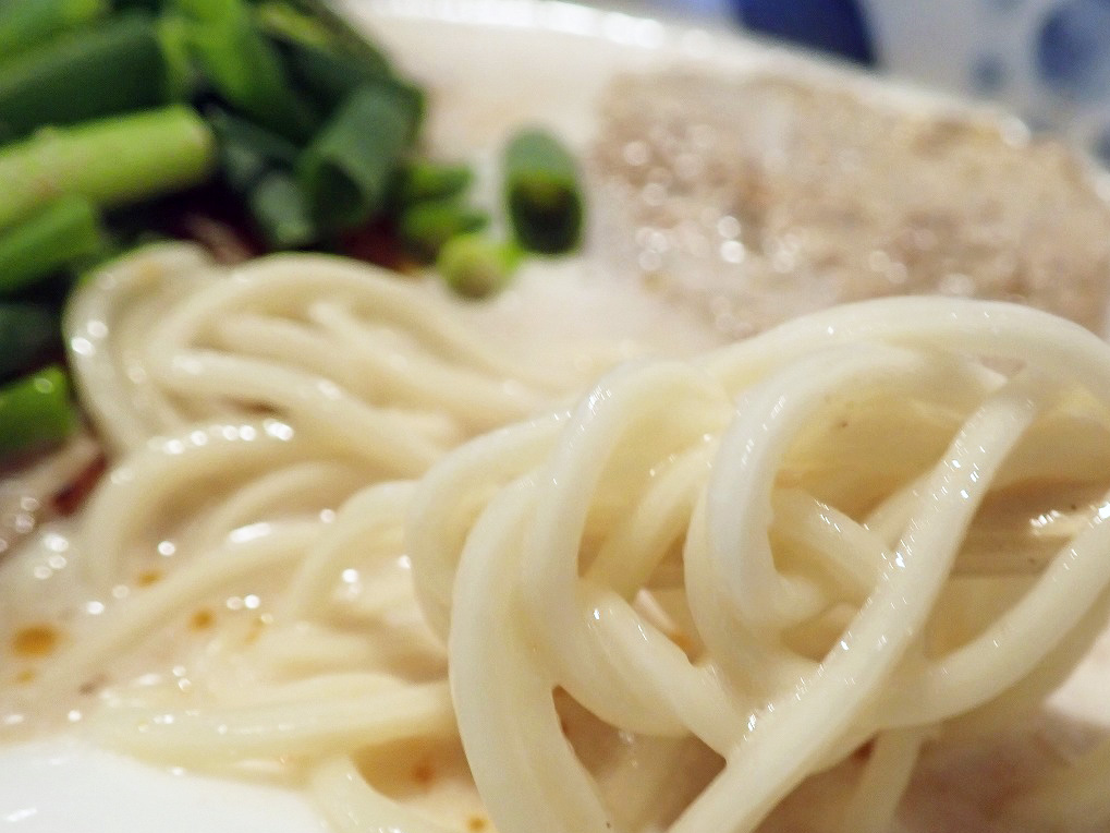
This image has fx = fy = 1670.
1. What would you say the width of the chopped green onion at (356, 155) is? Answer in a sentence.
The real-world width of the chopped green onion at (356, 155) is close to 0.4 inches.
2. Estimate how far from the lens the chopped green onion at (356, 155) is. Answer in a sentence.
Looking through the camera, the chopped green onion at (356, 155) is about 6.9 inches away.
